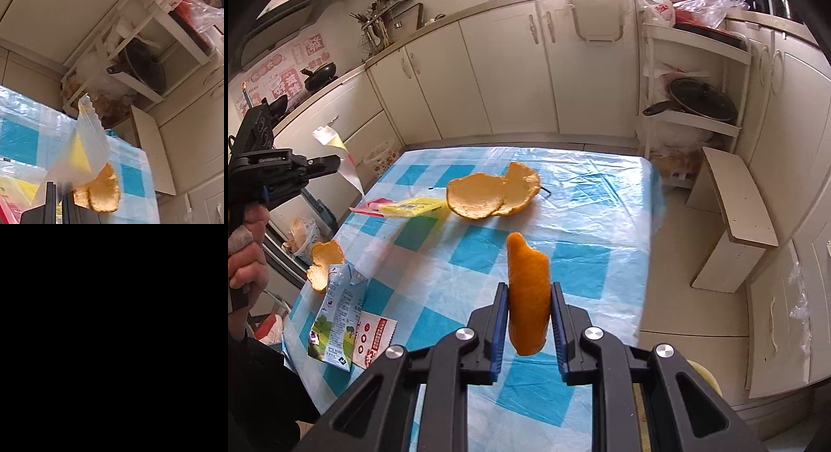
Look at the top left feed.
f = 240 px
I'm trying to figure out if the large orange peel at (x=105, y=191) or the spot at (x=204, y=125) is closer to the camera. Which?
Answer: the large orange peel at (x=105, y=191)
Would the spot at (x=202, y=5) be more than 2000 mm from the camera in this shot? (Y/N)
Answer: N
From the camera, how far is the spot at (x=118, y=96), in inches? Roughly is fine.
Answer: about 42 in
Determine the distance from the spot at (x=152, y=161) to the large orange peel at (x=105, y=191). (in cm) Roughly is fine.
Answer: about 54 cm
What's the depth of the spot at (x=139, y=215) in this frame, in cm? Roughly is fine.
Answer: about 37 cm
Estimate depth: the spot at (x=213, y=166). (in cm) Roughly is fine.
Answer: about 79 cm
